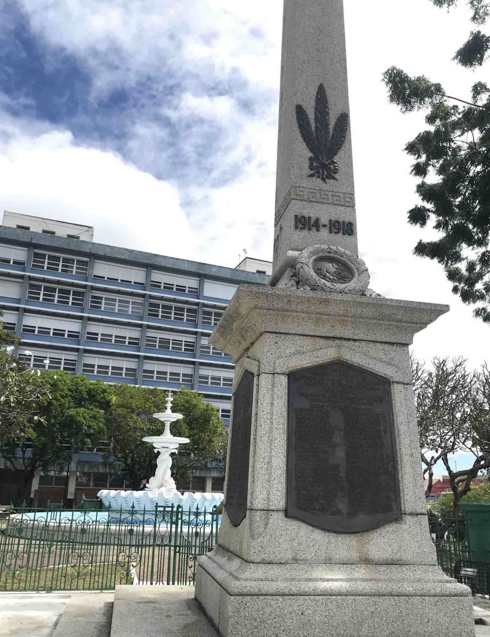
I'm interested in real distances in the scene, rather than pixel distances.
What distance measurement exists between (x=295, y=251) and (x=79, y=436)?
36504mm

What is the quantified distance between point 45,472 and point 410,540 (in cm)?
4363

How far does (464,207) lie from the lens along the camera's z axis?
519 inches

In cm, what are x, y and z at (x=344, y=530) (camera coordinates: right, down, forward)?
(85, 182, 473)

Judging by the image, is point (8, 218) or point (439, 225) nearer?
point (439, 225)

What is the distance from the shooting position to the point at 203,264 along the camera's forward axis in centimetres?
5875

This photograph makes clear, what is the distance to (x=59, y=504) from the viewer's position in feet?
39.9

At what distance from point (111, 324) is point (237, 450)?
50.7 metres

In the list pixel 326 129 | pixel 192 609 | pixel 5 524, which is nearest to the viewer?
pixel 192 609

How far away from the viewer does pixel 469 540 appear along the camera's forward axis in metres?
10.6

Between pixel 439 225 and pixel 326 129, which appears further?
pixel 439 225

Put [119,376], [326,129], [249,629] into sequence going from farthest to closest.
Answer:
[119,376], [326,129], [249,629]

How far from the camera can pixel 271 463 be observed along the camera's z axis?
15.9 feet

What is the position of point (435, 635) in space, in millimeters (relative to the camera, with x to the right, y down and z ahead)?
(1510, 2507, 4359)

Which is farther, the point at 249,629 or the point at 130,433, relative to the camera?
the point at 130,433

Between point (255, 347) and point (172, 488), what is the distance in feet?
57.1

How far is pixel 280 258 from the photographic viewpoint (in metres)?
6.36

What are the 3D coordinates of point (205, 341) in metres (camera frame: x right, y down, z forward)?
(-4.19, 2.41, 58.06)

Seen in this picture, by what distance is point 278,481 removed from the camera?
15.7 ft

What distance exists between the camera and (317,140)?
21.8 ft

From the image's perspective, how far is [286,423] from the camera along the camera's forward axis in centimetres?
498

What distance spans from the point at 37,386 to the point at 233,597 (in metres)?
17.4

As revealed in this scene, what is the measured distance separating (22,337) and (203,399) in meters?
18.3
